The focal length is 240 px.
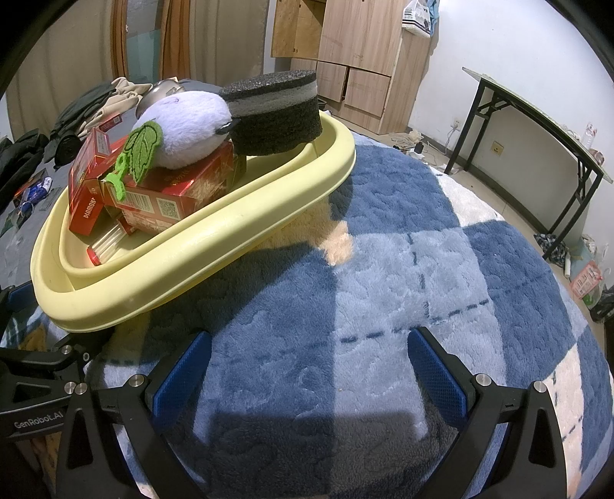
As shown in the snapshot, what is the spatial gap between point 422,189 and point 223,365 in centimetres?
21.0

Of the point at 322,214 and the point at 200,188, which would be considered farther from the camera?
the point at 322,214

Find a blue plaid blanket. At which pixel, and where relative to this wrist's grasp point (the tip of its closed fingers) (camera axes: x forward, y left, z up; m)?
(383, 249), offset (0.031, -0.050, 0.047)

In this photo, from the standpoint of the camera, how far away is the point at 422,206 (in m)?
0.185

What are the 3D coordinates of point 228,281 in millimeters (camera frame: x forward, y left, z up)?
(139, 49, -10)

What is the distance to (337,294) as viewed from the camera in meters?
0.138

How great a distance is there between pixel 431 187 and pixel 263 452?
24.0 cm

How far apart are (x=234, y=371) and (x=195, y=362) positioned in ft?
0.073

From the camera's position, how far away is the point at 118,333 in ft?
0.366

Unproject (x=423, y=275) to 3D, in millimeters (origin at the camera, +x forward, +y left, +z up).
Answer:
(148, -76, -7)

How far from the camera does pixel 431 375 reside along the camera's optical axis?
0.090 m

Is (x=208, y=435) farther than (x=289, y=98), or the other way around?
(x=289, y=98)

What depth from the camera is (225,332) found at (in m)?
0.121

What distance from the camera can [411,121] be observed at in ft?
5.588

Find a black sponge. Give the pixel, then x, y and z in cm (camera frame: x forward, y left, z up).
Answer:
(276, 112), at (13.9, 2.2, 10.4)

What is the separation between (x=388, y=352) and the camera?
11.8 centimetres

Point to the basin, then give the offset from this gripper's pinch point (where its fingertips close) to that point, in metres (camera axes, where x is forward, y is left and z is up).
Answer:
[192,260], offset (-0.022, 0.058, 0.038)

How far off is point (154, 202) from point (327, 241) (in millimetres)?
119

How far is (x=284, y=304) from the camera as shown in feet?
0.435

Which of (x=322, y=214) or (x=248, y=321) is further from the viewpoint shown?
(x=322, y=214)

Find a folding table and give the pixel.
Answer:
(539, 119)
